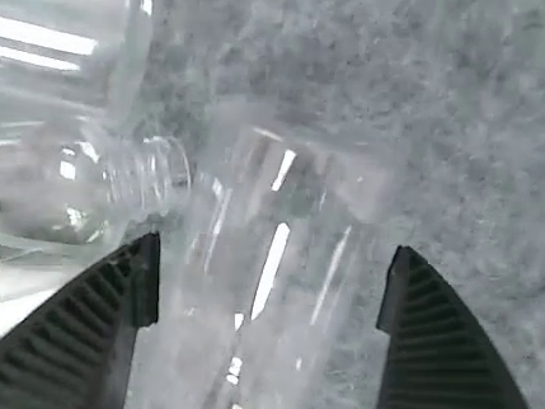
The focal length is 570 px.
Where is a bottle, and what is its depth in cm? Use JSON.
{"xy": [290, 197], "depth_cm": 14.9}
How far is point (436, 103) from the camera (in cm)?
14.3
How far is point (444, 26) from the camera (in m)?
0.14
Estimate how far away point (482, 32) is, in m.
0.14
